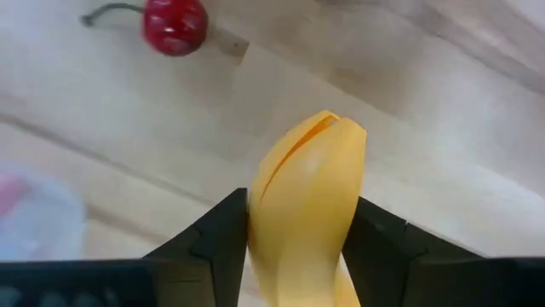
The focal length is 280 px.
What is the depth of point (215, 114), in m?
0.137
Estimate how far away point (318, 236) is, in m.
0.080
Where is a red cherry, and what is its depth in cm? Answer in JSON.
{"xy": [174, 17], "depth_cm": 9.6}
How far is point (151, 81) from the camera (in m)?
0.131
